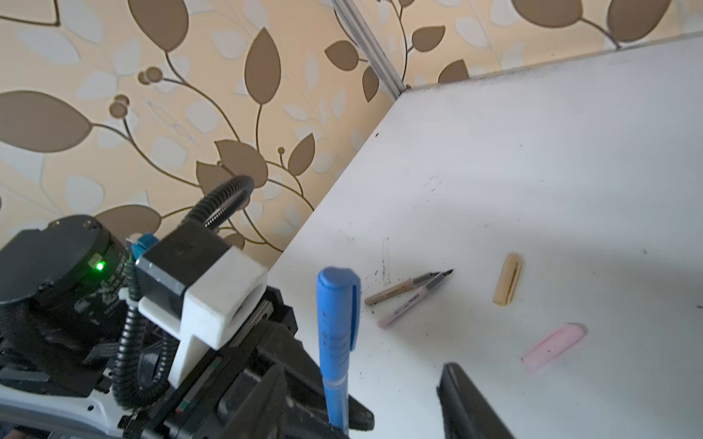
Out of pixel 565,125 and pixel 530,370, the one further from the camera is pixel 565,125.
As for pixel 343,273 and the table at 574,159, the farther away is the table at 574,159.
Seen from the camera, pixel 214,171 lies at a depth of 26.8 inches.
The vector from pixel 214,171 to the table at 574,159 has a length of 26.3 inches.
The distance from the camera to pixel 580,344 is 10.2 inches.
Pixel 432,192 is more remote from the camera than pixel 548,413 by 9.8 inches.
